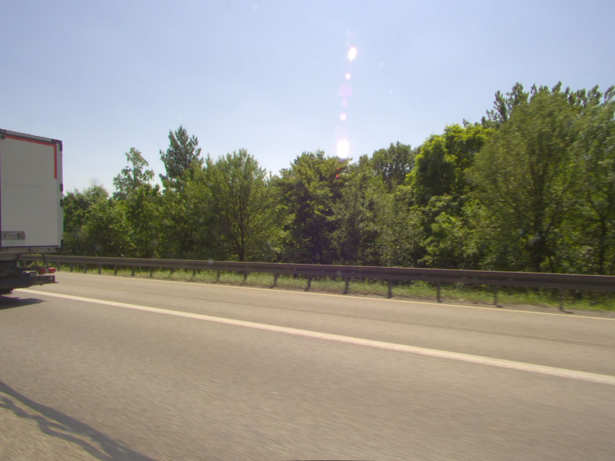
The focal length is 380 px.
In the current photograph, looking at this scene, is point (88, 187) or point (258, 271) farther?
point (88, 187)

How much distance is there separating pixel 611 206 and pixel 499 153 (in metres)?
3.91

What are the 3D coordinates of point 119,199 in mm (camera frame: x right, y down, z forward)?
(-15152, -2348, 31406)

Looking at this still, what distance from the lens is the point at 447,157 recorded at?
24.1 m

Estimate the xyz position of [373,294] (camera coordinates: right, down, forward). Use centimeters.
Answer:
(180, 168, 1020)

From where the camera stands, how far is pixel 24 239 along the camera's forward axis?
8.95 metres

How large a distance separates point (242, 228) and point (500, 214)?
1453cm

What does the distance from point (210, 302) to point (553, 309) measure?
7776 mm

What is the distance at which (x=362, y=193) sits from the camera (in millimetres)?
23138

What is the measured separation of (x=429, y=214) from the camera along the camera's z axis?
19.5 m

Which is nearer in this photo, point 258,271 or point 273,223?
point 258,271

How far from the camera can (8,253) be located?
8.74m

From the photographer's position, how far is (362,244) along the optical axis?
19.6 metres

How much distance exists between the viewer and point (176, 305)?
28.8ft

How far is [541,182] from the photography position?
11.8 m

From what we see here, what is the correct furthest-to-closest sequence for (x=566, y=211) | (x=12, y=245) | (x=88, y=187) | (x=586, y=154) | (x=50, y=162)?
1. (x=88, y=187)
2. (x=586, y=154)
3. (x=566, y=211)
4. (x=50, y=162)
5. (x=12, y=245)

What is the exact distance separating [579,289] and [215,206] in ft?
56.6

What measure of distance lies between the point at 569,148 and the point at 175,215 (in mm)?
20386

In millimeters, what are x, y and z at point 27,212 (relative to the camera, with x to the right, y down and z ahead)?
(-6407, -386, 9026)

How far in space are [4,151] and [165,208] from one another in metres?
13.9

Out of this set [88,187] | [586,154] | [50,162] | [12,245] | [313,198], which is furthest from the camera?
[88,187]

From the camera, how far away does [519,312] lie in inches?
293

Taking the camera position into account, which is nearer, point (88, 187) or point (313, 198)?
point (313, 198)
